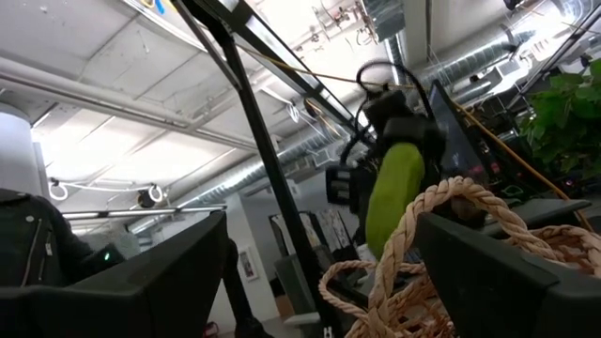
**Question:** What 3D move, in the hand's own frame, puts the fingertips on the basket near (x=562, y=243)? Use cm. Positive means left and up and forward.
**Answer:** (-22.1, -9.7, 12.9)

